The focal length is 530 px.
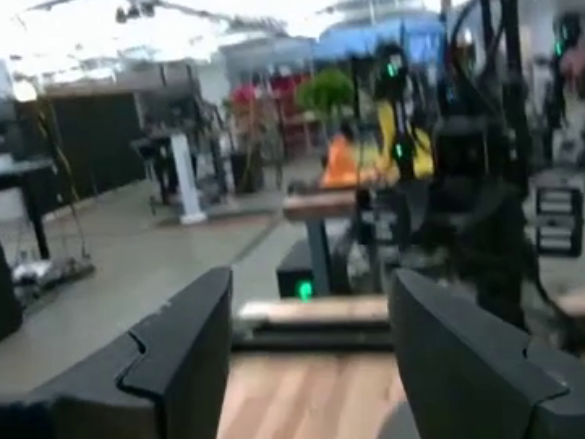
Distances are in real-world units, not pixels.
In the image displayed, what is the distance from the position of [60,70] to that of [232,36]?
183.2 centimetres

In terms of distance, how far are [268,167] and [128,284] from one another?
91.35 inches

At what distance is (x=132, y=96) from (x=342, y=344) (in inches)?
215.76

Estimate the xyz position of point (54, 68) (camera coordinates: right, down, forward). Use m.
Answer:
(-2.480, -1.568, 5.291)

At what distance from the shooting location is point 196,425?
7.4 centimetres

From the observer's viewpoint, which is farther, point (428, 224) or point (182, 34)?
point (182, 34)

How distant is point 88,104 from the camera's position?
5414 mm

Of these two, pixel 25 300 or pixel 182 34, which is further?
pixel 182 34

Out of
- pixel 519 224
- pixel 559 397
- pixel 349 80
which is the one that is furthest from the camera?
pixel 349 80

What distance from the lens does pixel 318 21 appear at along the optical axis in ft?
17.677

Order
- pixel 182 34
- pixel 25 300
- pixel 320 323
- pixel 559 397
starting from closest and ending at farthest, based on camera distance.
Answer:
pixel 559 397 < pixel 320 323 < pixel 25 300 < pixel 182 34

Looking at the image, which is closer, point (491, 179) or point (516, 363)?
point (516, 363)

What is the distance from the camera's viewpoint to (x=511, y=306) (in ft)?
2.104

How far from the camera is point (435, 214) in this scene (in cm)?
49.4

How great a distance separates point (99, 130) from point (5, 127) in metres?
1.563

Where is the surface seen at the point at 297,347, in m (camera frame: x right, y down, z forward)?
(0.006, 0.178, 0.737)

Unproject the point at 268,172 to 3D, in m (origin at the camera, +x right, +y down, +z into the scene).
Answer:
(-0.279, -0.529, 5.856)

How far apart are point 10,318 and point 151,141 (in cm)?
297.0

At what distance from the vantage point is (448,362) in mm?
81

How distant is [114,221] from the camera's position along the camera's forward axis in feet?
20.397

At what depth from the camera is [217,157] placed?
584.5 centimetres

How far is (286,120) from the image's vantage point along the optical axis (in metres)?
5.703

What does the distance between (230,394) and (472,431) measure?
617 mm
